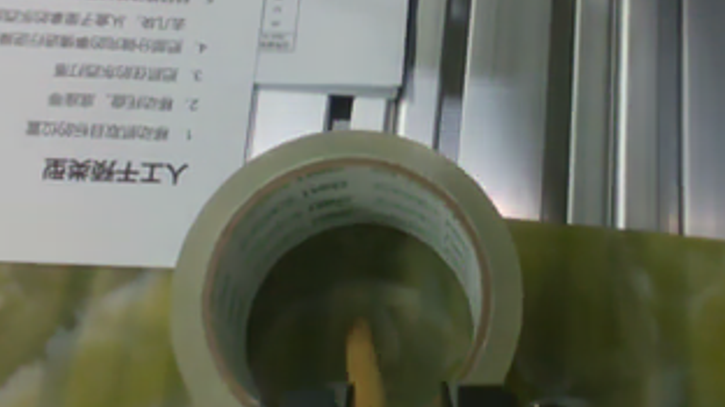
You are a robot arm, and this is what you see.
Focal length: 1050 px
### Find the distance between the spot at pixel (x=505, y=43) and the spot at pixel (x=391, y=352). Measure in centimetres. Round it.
12 cm

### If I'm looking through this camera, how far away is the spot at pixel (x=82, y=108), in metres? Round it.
0.38 m

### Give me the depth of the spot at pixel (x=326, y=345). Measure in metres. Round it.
0.35 m

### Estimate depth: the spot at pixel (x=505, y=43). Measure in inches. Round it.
15 in

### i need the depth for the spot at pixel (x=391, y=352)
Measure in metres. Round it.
0.35 m

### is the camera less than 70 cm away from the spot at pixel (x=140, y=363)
yes

